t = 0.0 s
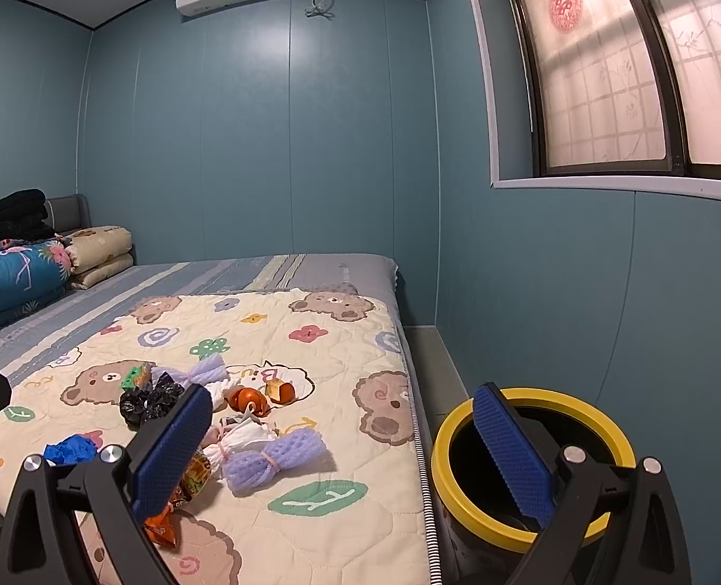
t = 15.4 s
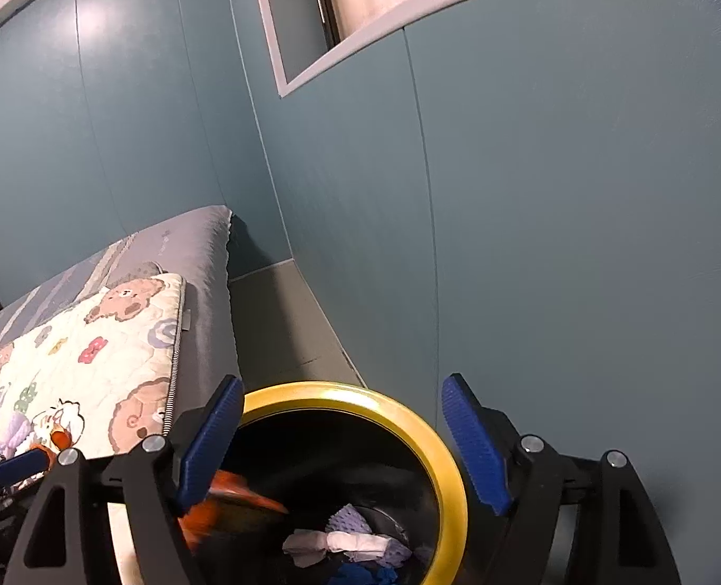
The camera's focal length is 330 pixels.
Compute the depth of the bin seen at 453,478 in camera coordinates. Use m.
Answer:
approx. 0.21 metres
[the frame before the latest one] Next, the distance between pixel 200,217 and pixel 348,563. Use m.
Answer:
approx. 2.07 metres
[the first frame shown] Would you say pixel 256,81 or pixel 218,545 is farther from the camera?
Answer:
pixel 256,81
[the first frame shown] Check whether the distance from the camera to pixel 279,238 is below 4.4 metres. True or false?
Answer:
true
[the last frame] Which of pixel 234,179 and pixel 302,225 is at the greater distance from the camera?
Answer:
pixel 234,179
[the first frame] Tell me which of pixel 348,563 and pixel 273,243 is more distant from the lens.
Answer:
pixel 273,243
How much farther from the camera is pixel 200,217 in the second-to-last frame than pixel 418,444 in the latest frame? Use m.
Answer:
1.62 metres
